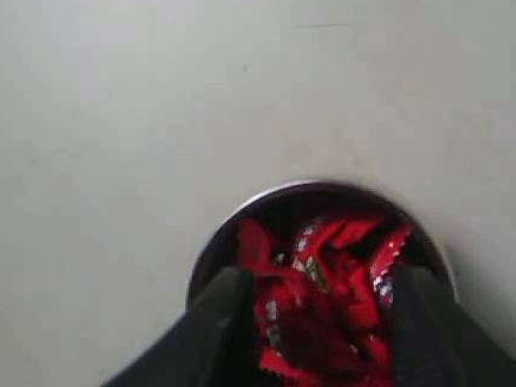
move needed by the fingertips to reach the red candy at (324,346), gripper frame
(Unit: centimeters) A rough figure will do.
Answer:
0 centimetres right; 3 centimetres down; 2 centimetres forward
